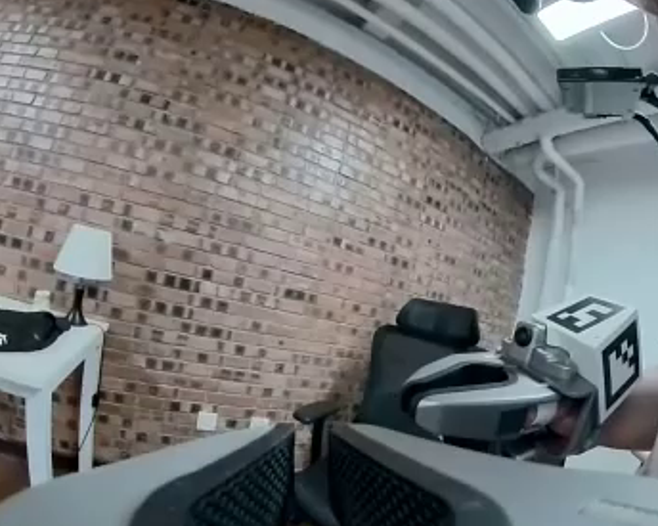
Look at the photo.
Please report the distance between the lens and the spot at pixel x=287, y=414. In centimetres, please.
131 centimetres.

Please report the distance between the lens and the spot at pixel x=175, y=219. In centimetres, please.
109 centimetres.

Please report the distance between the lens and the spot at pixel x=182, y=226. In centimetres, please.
110 centimetres.

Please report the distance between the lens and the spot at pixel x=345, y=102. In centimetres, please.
144 centimetres.

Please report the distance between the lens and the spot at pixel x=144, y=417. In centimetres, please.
101 centimetres.

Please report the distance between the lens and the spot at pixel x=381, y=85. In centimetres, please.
155 centimetres.

